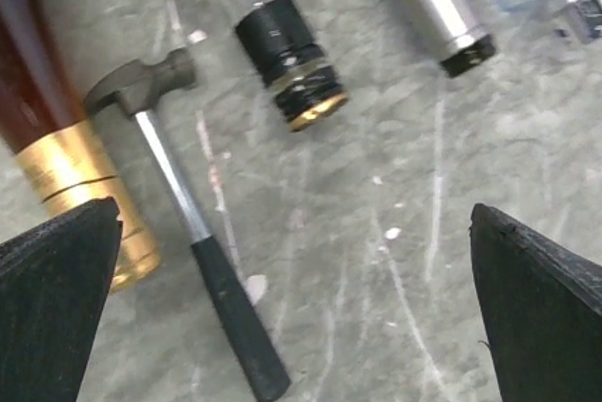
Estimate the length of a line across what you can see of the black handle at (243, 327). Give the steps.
Real size ≈ 7.9 cm
Opposite edges: (203, 240), (277, 398)
Size in the image = √((277 − 203)² + (398 − 240)²) = 174 px
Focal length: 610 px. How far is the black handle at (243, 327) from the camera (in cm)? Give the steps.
Depth = focal length × real size ÷ size in the image = 610 × 7.9 ÷ 174 = 27.7 cm
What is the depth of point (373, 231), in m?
0.32
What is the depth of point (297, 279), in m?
0.30
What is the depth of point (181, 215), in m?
0.28
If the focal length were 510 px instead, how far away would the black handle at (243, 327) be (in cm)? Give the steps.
Depth = focal length × real size ÷ size in the image = 510 × 7.9 ÷ 174 = 23.2 cm
